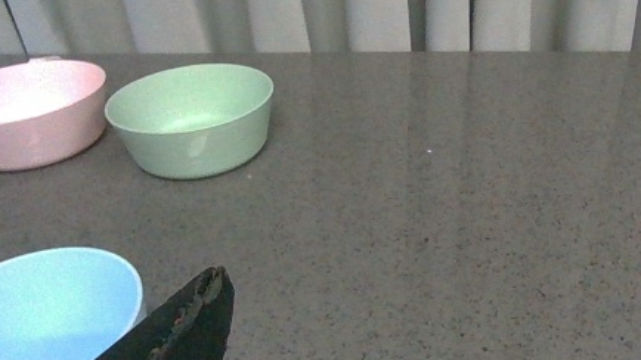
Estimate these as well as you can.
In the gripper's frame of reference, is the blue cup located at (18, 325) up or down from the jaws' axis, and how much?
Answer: down 10.8 cm
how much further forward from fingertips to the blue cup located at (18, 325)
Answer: roughly 8.9 cm
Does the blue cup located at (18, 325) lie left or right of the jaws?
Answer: left
